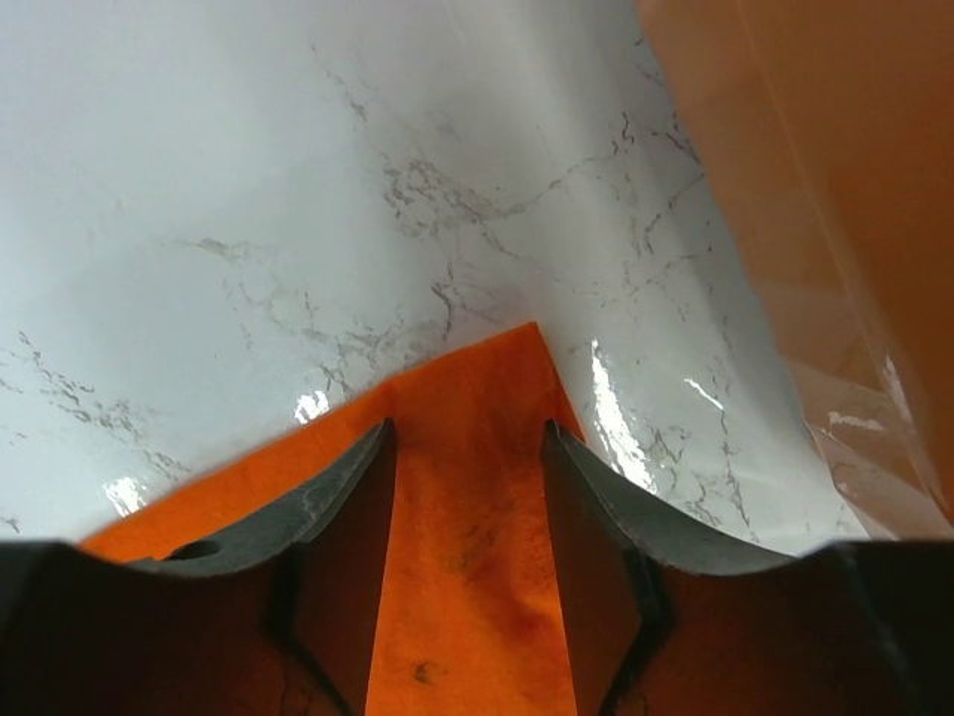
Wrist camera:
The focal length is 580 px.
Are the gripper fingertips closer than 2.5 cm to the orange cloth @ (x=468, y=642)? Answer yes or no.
no

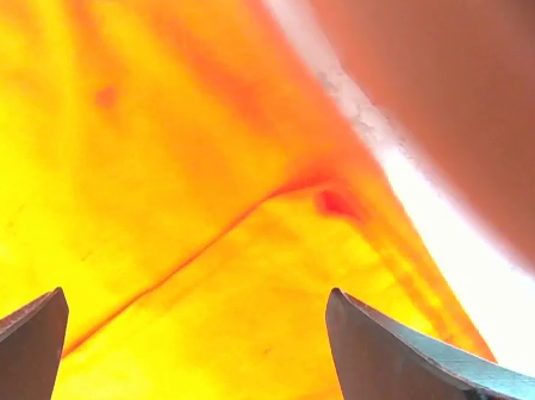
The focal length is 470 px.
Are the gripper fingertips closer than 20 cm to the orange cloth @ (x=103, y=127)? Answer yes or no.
yes

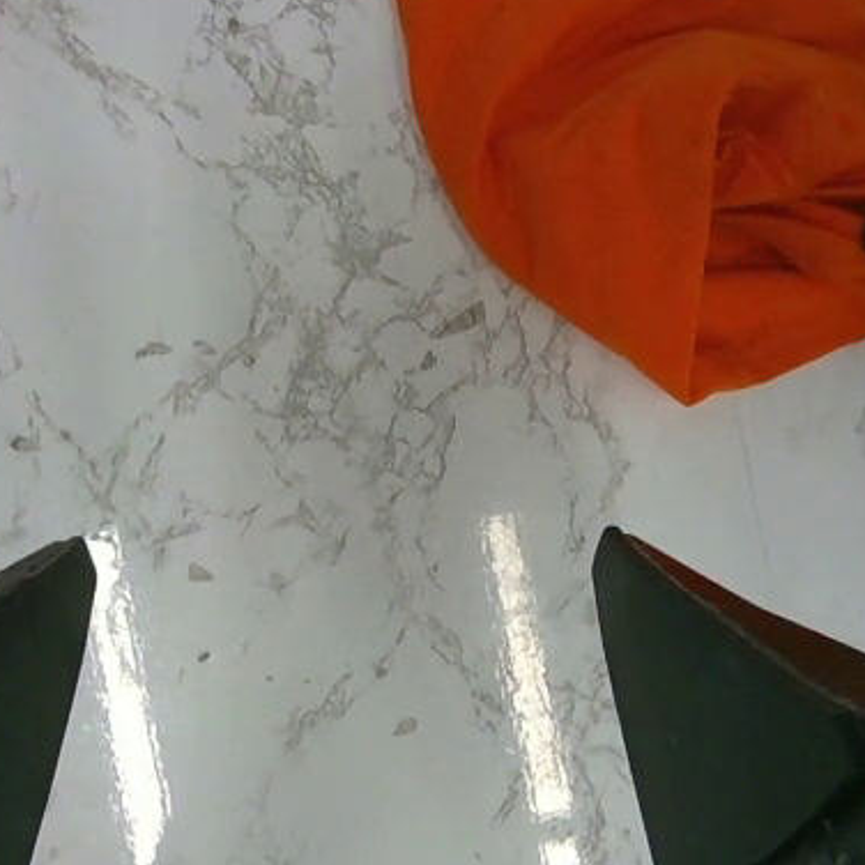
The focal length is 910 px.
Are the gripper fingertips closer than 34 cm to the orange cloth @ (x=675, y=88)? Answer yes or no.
yes

